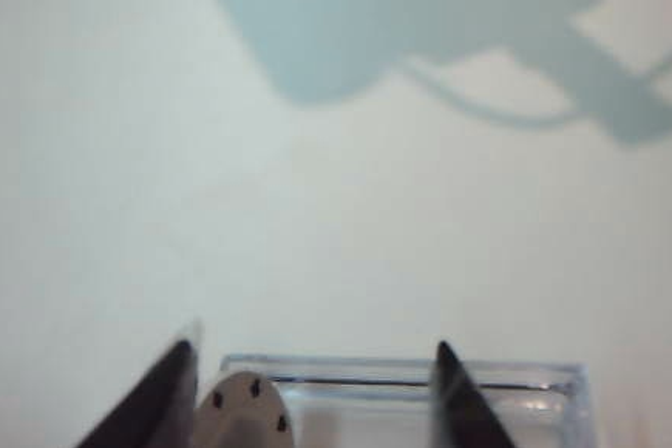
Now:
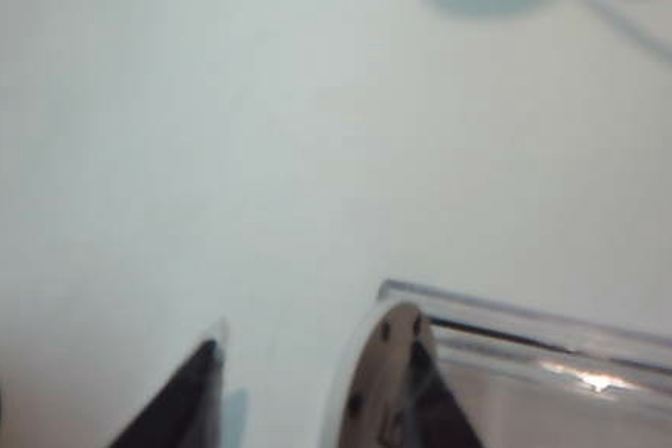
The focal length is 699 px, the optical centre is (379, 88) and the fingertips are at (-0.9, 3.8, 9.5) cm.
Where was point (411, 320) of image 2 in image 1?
[247, 386]
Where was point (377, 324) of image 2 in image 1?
[209, 394]
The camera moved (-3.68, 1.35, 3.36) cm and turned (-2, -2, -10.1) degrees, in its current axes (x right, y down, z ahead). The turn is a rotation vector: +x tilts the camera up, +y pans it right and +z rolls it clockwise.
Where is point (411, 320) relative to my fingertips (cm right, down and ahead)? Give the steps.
Same point in image 1: (247, 386)
Lens distortion: small
Without the rotation = (247, 386) rotated by (2, 2, 10.1) degrees = (227, 331)
Parallax in x = 227 - 411 = -184 px
Pixels from centre = 227 - 379 = -152 px
Depth = (focal length * move right - pixels from centre * move ahead) / parallax = (699 * (-3.68) - (-152) * 3.36) / (-184) = (-2572.32 - (-510.72)) / (-184) = -2061.6 / (-184) = 11.2 cm
Right of the camera = (x - centre x) * depth / focal length = (411 - 379) * 11.2 / 699 = 0.5 cm
Down from the camera = (y - centre y) * depth / focal length = (320 - 88) * 11.2 / 699 = 3.7 cm
From the fingertips = (right, down, depth) - fingertips = (0.5, 3.7, 11.2) - (-0.9, 3.8, 9.5) = (1.4, -0.1, 1.7) cm
If I closed now, would that point be between the fingertips? no
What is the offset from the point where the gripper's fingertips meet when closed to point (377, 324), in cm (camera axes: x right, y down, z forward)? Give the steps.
Same point in image 1: (209, 394)
Lens distortion: small
Without the rotation = (209, 394) rotated by (2, 2, 10.1) degrees = (189, 331)
Parallax in x = 189 - 377 = -188 px
Pixels from centre = 189 - 379 = -190 px
Depth = (focal length * move right - pixels from centre * move ahead) / parallax = (699 * (-3.68) - (-190) * 3.36) / (-188) = (-2572.32 - (-638.4)) / (-188) = -1933.92 / (-188) = 10.3 cm
Right of the camera = (x - centre x) * depth / focal length = (377 - 379) * 10.3 / 699 = 0.0 cm
Down from the camera = (y - centre y) * depth / focal length = (324 - 88) * 10.3 / 699 = 3.5 cm
From the fingertips = (right, down, depth) - fingertips = (0.0, 3.5, 10.3) - (-0.9, 3.8, 9.5) = (0.9, -0.3, 0.8) cm
If I closed now, would that point be between the fingertips? maybe
